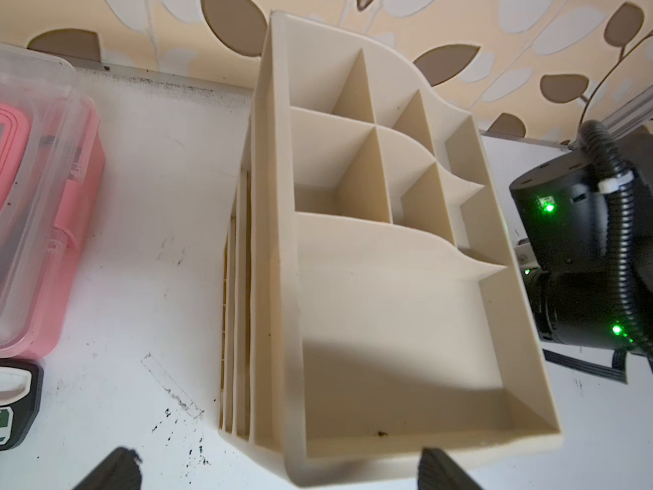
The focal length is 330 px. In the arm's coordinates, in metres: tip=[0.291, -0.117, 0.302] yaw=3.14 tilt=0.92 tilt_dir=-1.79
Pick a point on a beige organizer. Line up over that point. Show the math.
Beige organizer: pixel (382, 359)
Going straight down, the gripper lands at: (271, 463)
Gap right in the picture ~ 0.075 m
Gap up in the picture ~ 0.043 m
Picture right, in the arm's axes = (cos(yaw), sin(yaw)) = (cos(3.14), sin(3.14)) = (-1.000, 0.002)
Picture up, in the arm's axes = (-sin(yaw), cos(yaw)) = (-0.002, -1.000)
Move = gap right * picture right + gap up * picture up = 0.075 * (-1.000, 0.002) + 0.043 * (-0.002, -1.000) = (-0.075, -0.043) m
New position = tip + move = (0.291, -0.117) + (-0.075, -0.043) = (0.216, -0.160) m
Distance to move = sqrt((-0.075)**2 + (-0.043)**2) = 0.086 m
Already lined up (within 0.02 m)? 0.086 >= 0.02, so no
